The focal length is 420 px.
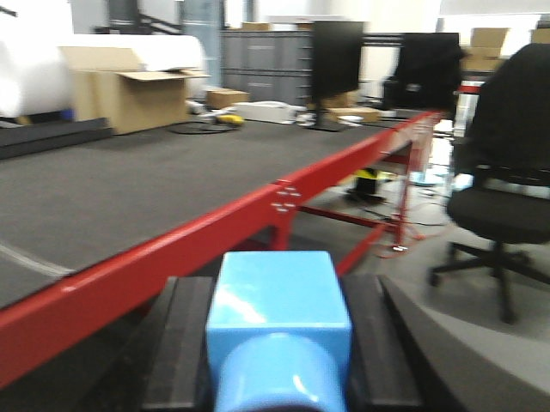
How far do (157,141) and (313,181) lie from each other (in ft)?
2.239

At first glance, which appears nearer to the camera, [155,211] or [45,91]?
[155,211]

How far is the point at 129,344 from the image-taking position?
0.354 feet

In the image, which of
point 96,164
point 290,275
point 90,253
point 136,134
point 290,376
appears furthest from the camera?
point 136,134

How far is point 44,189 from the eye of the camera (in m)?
1.110

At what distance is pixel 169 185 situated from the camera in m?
1.139

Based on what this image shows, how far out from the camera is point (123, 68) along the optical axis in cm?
196.0

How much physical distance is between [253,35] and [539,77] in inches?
57.77

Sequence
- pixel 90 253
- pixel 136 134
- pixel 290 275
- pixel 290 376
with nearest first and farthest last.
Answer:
pixel 290 376
pixel 290 275
pixel 90 253
pixel 136 134

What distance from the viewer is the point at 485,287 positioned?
6.630 ft

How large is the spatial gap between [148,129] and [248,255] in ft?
6.038

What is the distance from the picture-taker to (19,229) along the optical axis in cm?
87.7

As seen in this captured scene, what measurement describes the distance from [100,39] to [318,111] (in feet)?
3.522

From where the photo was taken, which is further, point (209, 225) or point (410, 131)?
point (410, 131)

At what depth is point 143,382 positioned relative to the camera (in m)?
0.081

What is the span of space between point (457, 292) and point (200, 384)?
6.999 ft

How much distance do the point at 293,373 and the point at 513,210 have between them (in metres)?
2.079

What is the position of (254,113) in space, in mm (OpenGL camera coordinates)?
(-94, 393, -2118)

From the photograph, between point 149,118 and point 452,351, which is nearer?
point 452,351

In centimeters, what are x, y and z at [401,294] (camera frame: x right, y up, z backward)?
(3.3, -2.7, -11.0)

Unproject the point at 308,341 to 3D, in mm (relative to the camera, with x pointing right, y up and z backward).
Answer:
(7, -32, -92)

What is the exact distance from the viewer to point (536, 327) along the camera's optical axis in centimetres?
175.1

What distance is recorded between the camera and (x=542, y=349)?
162.9 cm
